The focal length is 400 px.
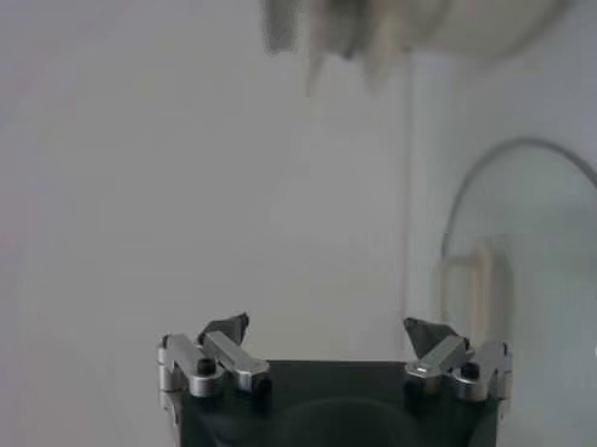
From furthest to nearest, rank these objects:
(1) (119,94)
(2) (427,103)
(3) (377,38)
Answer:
(1) (119,94)
(2) (427,103)
(3) (377,38)

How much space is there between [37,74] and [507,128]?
25.57 inches

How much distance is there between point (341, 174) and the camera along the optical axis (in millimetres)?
632

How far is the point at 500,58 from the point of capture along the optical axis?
36.0cm

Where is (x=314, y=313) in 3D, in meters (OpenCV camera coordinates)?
(0.026, 0.144, 0.637)

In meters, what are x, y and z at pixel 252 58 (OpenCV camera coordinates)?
(-0.071, -0.254, 0.620)

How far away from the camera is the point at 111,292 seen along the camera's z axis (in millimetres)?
623

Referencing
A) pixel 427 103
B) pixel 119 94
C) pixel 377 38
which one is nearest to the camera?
pixel 377 38

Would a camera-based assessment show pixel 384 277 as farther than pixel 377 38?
Yes

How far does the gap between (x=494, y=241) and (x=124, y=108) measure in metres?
0.546

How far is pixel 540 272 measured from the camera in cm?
31.0

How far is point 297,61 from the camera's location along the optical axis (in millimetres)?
623

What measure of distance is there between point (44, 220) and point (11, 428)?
1.070 ft

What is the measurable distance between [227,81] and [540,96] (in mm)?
448

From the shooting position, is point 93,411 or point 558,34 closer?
point 558,34

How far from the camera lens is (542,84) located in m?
0.305

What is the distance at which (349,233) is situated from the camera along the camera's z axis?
63.6 centimetres

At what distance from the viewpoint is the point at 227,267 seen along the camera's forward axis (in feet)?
2.064

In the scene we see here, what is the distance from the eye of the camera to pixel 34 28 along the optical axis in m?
0.606

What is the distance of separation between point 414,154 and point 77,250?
0.529 m

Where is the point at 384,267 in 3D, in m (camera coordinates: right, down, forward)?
(0.139, 0.071, 0.639)

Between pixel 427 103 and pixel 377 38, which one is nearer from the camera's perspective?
pixel 377 38

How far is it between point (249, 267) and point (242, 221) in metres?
0.073
